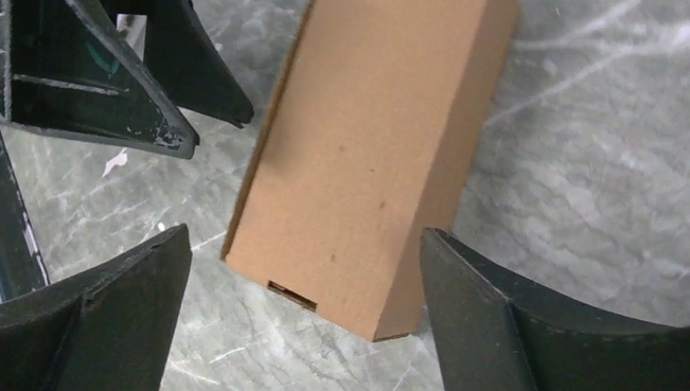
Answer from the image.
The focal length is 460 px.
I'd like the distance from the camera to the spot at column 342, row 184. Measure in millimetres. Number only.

217

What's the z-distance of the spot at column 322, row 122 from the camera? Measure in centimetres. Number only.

22.8

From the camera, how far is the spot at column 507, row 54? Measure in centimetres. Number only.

24.3

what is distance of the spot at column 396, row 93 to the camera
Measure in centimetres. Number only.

21.2

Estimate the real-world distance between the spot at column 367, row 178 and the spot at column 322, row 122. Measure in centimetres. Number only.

3.9

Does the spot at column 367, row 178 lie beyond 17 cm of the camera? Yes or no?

Yes

